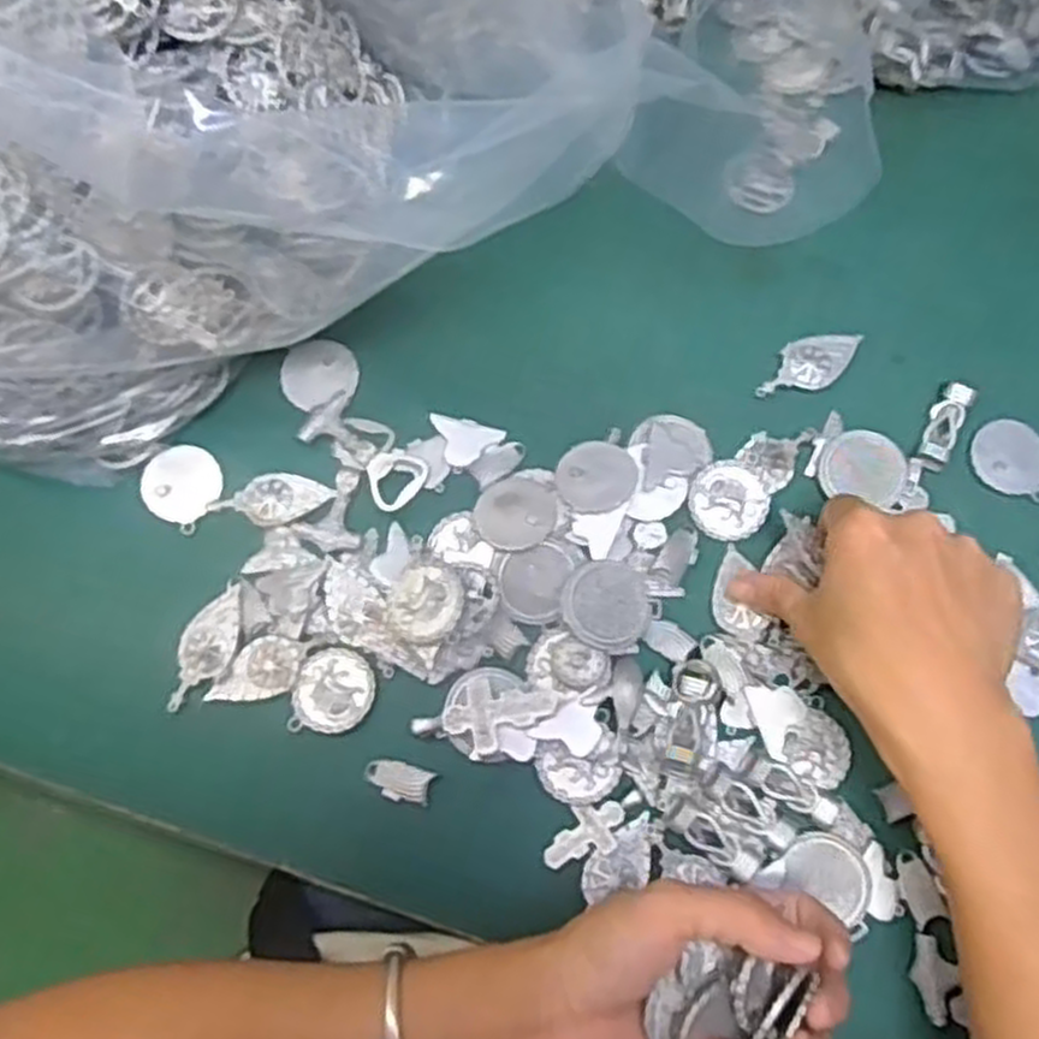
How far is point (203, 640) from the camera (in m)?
0.430
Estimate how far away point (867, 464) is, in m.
0.450
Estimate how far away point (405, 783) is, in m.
0.416
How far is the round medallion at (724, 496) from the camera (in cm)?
45.1
